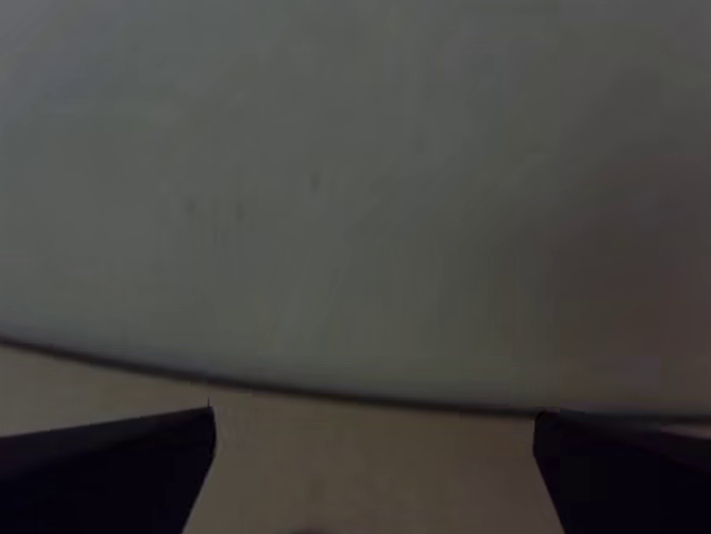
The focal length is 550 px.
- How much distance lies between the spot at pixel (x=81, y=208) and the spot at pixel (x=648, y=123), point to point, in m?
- Approx. 0.332 m
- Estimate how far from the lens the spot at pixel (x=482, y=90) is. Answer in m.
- Approx. 0.255 m
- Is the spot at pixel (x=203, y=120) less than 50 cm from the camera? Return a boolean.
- True
